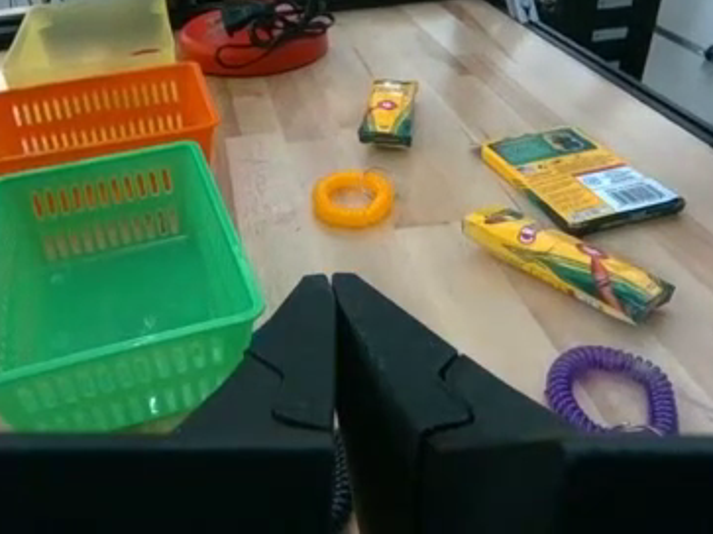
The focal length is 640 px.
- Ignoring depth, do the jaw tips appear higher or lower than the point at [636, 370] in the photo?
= higher
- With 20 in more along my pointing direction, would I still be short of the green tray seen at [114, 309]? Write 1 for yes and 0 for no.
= 0
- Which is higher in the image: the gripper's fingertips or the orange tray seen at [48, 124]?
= the orange tray seen at [48, 124]
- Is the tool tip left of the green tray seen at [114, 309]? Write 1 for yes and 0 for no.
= 0
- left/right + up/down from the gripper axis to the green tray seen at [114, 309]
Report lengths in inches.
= 3.7 left, 4.5 down
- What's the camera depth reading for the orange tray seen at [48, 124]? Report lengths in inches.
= 17.8
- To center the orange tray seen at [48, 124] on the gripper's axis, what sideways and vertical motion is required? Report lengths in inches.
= 6.8 left, 2.3 down
